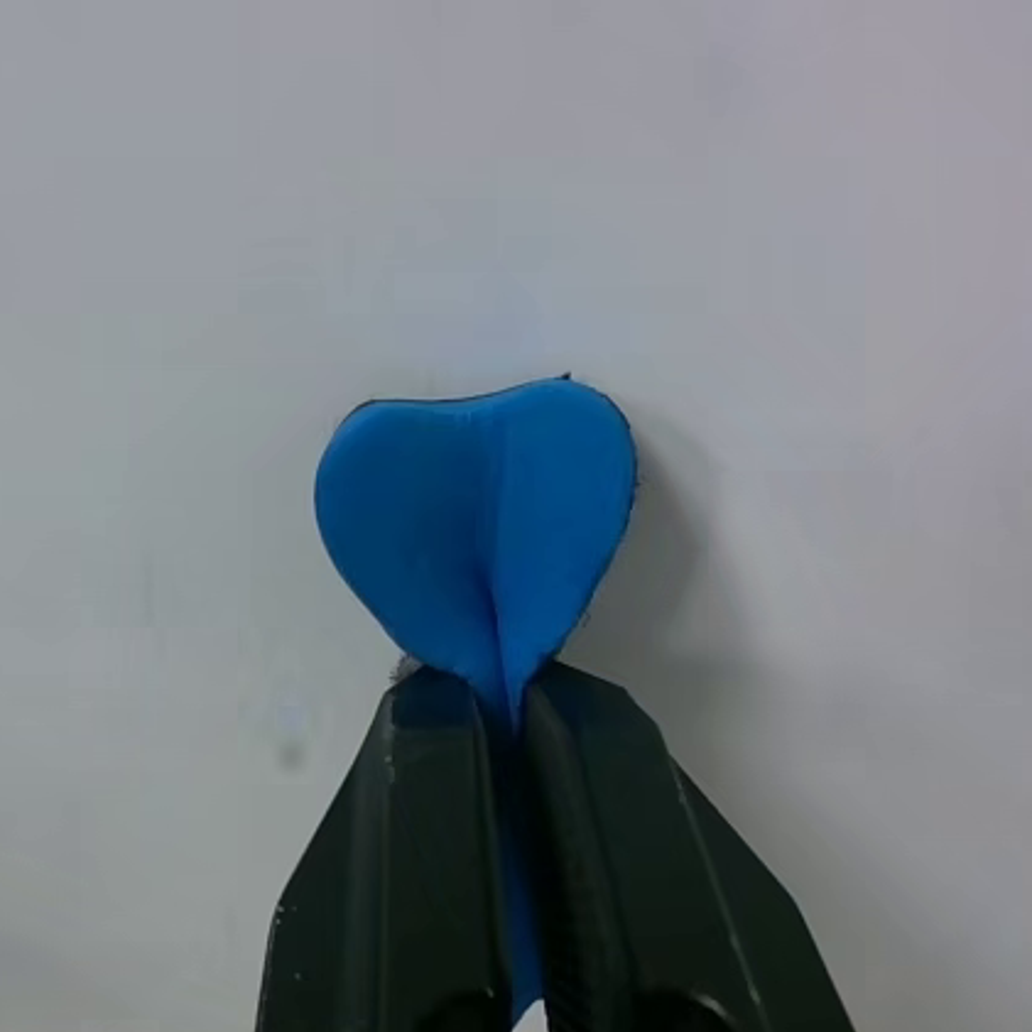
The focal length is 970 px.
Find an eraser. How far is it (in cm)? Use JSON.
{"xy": [474, 525], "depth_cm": 9.2}
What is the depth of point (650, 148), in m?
0.088
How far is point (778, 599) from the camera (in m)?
0.104
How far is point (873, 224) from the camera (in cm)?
8.7
